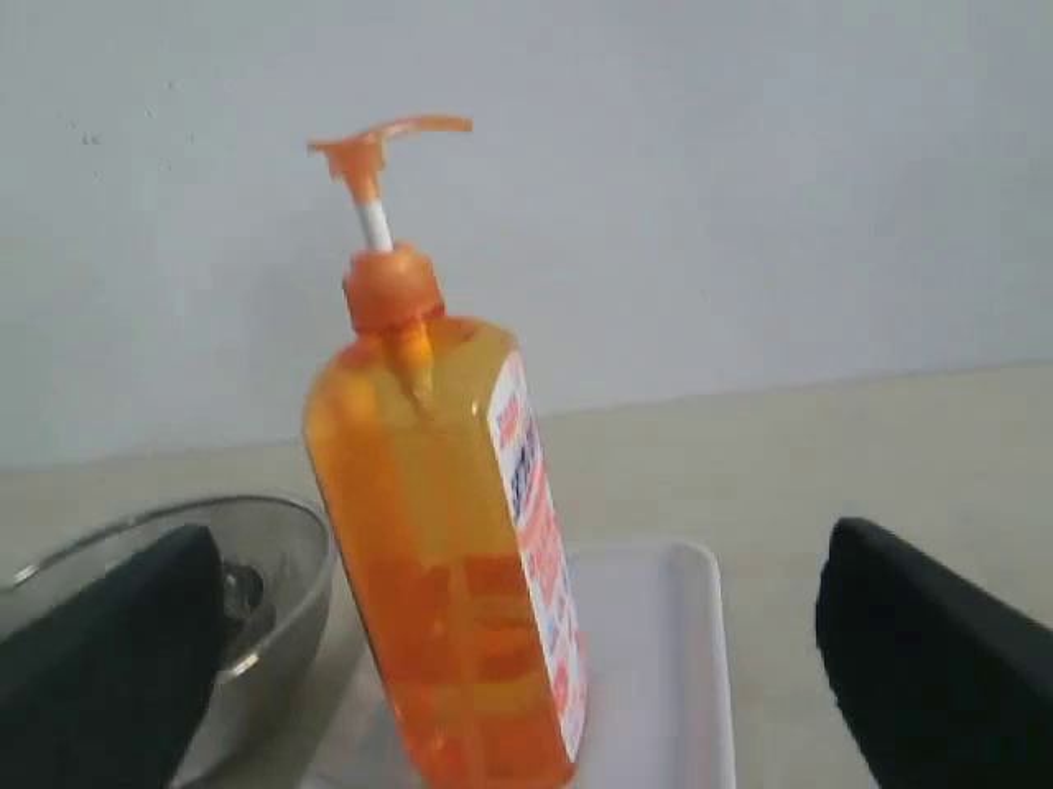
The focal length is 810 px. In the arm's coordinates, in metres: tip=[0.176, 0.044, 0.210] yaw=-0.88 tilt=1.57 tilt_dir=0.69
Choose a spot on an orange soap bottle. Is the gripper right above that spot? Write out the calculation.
Orange soap bottle: pixel (453, 526)
Spot straight below the gripper: below the picture
Offset right in the picture: about -0.044 m
Offset up in the picture: about 0.169 m
Picture right, in the arm's axes = (cos(yaw), sin(yaw)) = (cos(-0.88), sin(-0.88)) = (0.637, -0.771)
Picture up, in the arm's axes = (-sin(yaw), cos(yaw)) = (0.771, 0.637)
Move = offset right * picture right + offset up * picture up = -0.044 * (0.637, -0.771) + 0.169 * (0.771, 0.637) = (0.102, 0.142) m
Target = tip + move = (0.176, 0.044) + (0.102, 0.142) = (0.278, 0.186) m
Length of the move = sqrt(0.102^2 + 0.142^2) = 0.175 m
Lined up (within 0.02 m)? 0.175 >= 0.02, so no
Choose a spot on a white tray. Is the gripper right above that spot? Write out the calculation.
White tray: pixel (658, 659)
Spot straight below the gripper: below the picture
Offset right in the picture: about 0.025 m
Offset up in the picture: about 0.241 m
Picture right, in the arm's axes = (cos(yaw), sin(yaw)) = (cos(-0.88), sin(-0.88)) = (0.637, -0.771)
Picture up, in the arm's axes = (-sin(yaw), cos(yaw)) = (0.771, 0.637)
Move = offset right * picture right + offset up * picture up = 0.025 * (0.637, -0.771) + 0.241 * (0.771, 0.637) = (0.202, 0.134) m
Target = tip + move = (0.176, 0.044) + (0.202, 0.134) = (0.378, 0.178) m
Length of the move = sqrt(0.202^2 + 0.134^2) = 0.242 m
Lined up (within 0.02 m)? 0.242 >= 0.02, so no
